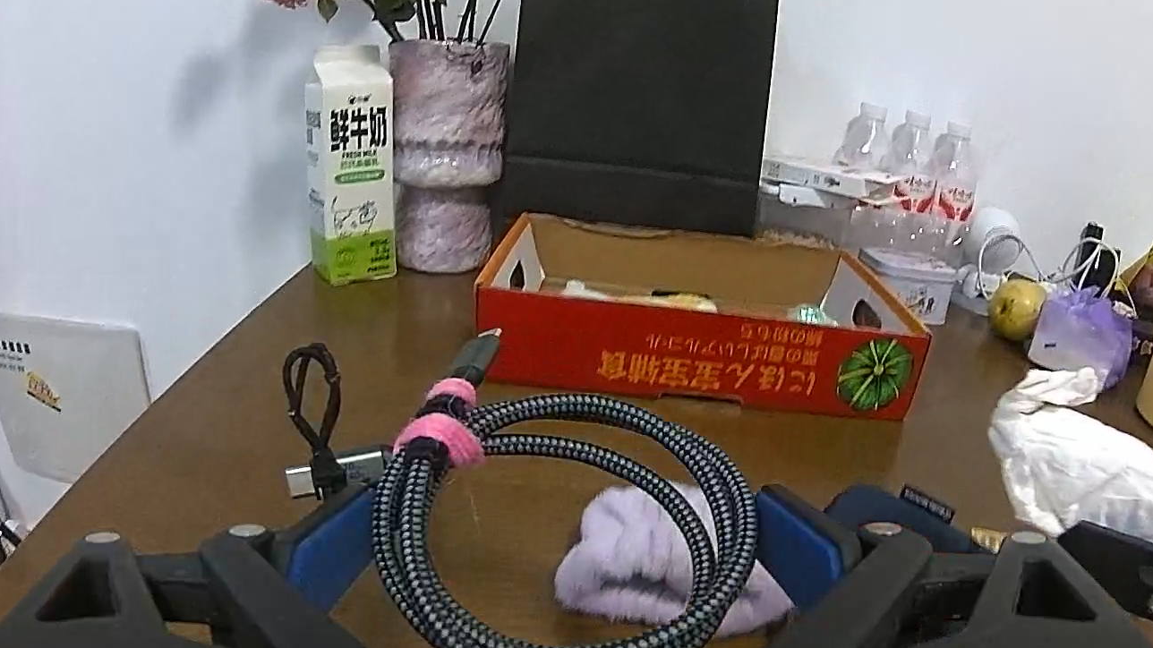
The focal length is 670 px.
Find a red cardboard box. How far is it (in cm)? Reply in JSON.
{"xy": [722, 337], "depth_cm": 43.7}
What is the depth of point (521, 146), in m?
0.637
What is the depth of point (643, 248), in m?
0.647
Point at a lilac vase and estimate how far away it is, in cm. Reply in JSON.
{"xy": [448, 87], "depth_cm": 59.9}
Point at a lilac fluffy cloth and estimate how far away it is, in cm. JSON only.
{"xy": [627, 568], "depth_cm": 25.1}
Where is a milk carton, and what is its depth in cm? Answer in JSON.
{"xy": [349, 91], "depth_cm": 56.8}
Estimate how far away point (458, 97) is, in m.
0.605
